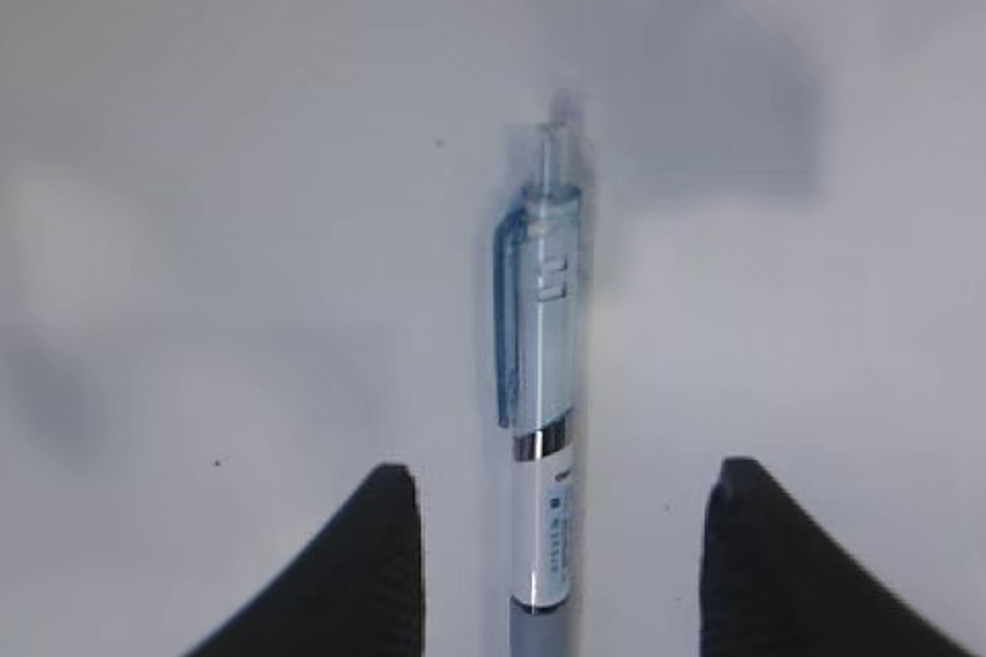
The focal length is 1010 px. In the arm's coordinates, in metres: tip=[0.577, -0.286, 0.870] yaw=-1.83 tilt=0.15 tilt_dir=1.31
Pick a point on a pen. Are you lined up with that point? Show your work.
Pen: pixel (535, 247)
Going straight down, the gripper lands at: (607, 257)
Offset right in the picture ~ -0.012 m
Offset up in the picture ~ 0.004 m
Picture right, in the arm's axes = (cos(yaw), sin(yaw)) = (cos(-1.83), sin(-1.83)) = (-0.256, -0.967)
Picture up, in the arm's axes = (-sin(yaw), cos(yaw)) = (0.967, -0.256)
Move = offset right * picture right + offset up * picture up = -0.012 * (-0.256, -0.967) + 0.004 * (0.967, -0.256) = (0.007, 0.011) m
Goal = tip + move = (0.577, -0.286) + (0.007, 0.011) = (0.584, -0.275) m
Length of the move = sqrt(0.007**2 + 0.011**2) = 0.013 m
Lined up (within 0.02 m)? 0.013 < 0.02, so yes
